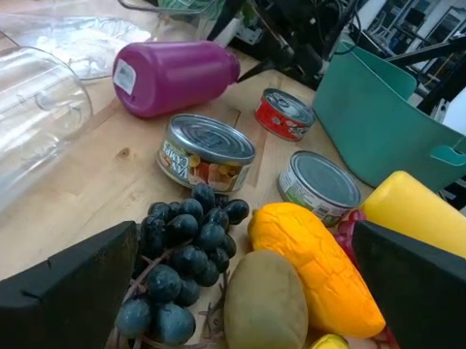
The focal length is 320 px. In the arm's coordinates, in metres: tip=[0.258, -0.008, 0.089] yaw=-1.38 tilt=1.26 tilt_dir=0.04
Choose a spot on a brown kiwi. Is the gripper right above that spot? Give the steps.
Brown kiwi: pixel (265, 301)
Spot straight below the gripper: (180, 321)
Offset right in the image ≈ 0.046 m
Offset up in the image ≈ 0.018 m
Image right, in the arm's axes = (cos(yaw), sin(yaw)) = (cos(-1.38), sin(-1.38)) = (0.190, -0.982)
Image up, in the arm's axes = (-sin(yaw), cos(yaw)) = (0.982, 0.190)
Move = offset right × image right + offset up × image up = 0.046 × (0.190, -0.982) + 0.018 × (0.982, 0.190) = (0.026, -0.042) m
Goal = tip + move = (0.258, -0.008) + (0.026, -0.042) = (0.284, -0.050) m
Distance to move = √(0.026² + (-0.042)²) = 0.049 m
Lined up (within 0.02 m)? 0.049 ≥ 0.02, so no
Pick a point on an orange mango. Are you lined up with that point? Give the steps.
Orange mango: pixel (318, 263)
Spot straight below the gripper: (180, 321)
Offset right in the image ≈ 0.090 m
Offset up in the image ≈ 0.053 m
Image right, in the arm's axes = (cos(yaw), sin(yaw)) = (cos(-1.38), sin(-1.38)) = (0.190, -0.982)
Image up, in the arm's axes = (-sin(yaw), cos(yaw)) = (0.982, 0.190)
Move = offset right × image right + offset up × image up = 0.090 × (0.190, -0.982) + 0.053 × (0.982, 0.190) = (0.069, -0.078) m
Goal = tip + move = (0.258, -0.008) + (0.069, -0.078) = (0.327, -0.086) m
Distance to move = √(0.069² + (-0.078)²) = 0.104 m
Lined up (within 0.02 m)? 0.104 ≥ 0.02, so no
